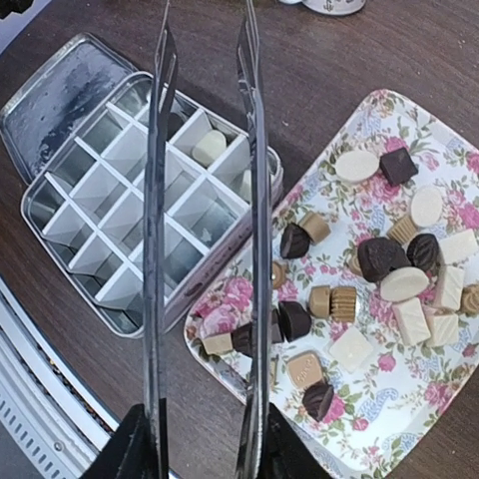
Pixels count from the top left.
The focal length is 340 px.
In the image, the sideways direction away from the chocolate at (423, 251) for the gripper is left.
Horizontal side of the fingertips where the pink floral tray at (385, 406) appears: right
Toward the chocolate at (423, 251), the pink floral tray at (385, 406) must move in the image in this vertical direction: up.
